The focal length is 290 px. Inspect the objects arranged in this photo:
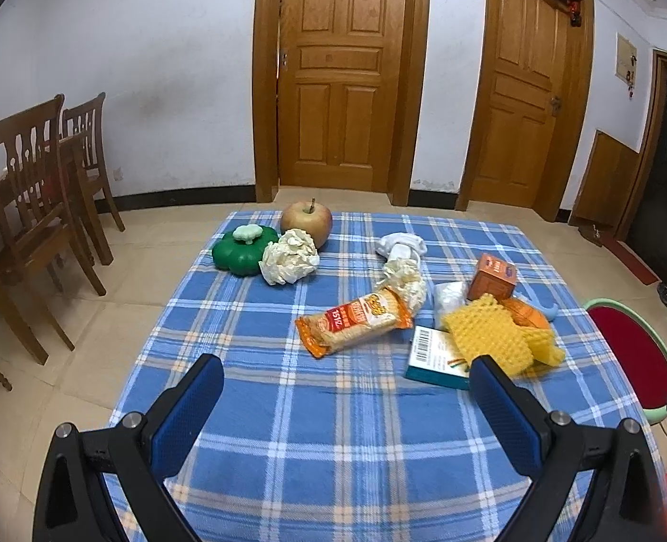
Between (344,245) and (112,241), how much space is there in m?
1.82

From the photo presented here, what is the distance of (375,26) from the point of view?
1.34 m

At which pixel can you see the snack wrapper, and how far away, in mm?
[353, 322], 257 mm

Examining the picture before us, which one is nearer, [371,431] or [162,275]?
[371,431]

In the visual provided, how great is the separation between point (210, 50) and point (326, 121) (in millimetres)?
913

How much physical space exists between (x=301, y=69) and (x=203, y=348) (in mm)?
1915

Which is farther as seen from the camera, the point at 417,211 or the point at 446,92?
the point at 417,211

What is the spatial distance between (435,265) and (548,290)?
7.00 inches

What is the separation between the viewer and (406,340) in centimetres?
27.3

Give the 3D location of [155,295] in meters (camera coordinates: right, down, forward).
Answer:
(-0.796, 0.108, 1.135)

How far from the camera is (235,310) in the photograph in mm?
301

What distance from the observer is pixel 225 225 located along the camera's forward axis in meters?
0.46

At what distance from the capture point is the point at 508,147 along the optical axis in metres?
1.78

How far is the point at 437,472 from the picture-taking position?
165 millimetres

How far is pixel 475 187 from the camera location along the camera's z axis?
6.528 feet

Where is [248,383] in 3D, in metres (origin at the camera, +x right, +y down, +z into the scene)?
(-0.073, 0.095, 0.229)

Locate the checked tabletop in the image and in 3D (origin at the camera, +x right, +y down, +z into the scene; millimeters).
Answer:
(353, 433), at (13, 122, 196)

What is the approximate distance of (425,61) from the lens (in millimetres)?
1298

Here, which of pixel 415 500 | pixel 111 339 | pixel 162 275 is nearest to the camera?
pixel 415 500
